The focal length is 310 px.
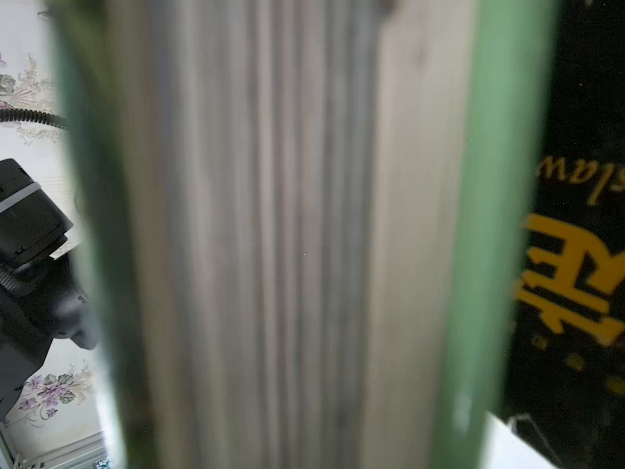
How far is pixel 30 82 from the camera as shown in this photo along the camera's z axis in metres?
0.368

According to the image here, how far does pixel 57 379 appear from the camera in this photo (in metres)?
0.560

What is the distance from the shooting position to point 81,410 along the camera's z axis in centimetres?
60.9

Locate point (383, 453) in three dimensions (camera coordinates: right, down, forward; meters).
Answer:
(0.010, 0.028, 0.045)

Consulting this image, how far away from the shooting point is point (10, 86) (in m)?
0.359

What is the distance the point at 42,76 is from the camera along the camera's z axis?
37.3 centimetres

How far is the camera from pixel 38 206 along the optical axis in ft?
0.628

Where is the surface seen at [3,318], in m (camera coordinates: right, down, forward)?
(-0.192, 0.048, 0.181)

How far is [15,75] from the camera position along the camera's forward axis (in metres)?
0.358

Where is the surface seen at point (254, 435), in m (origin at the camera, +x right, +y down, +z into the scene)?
(-0.007, 0.022, 0.037)

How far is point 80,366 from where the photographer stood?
575 millimetres

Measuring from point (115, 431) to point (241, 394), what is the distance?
2.0cm

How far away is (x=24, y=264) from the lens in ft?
0.609

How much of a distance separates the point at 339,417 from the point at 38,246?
0.774ft
